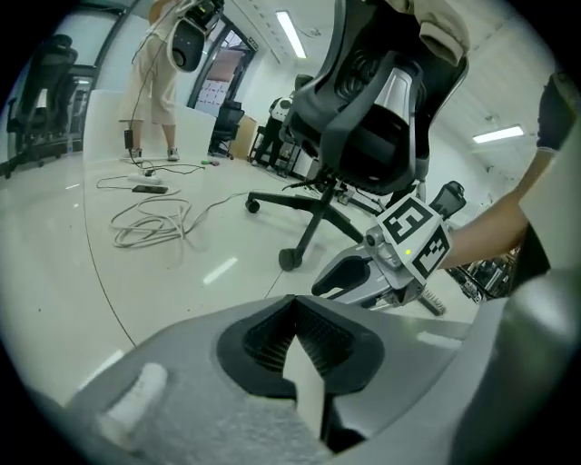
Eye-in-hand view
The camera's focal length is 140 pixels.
Of the two, the point at (321, 251) and the point at (210, 291), which is closest to the camera?
Depth-wise, of the point at (321, 251) and the point at (210, 291), the nearer is the point at (210, 291).
Need to know if the point at (180, 262) is further from the camera than the point at (257, 267). (yes/no)
No
Given the point at (191, 232) and the point at (258, 217), return the one closer to the camera.
Between the point at (191, 232) and the point at (258, 217), the one more in the foreground is the point at (191, 232).
How far does the camera sit from the point at (383, 226)? Roughly is fine.
The point at (383, 226) sits 0.16 m from the camera.
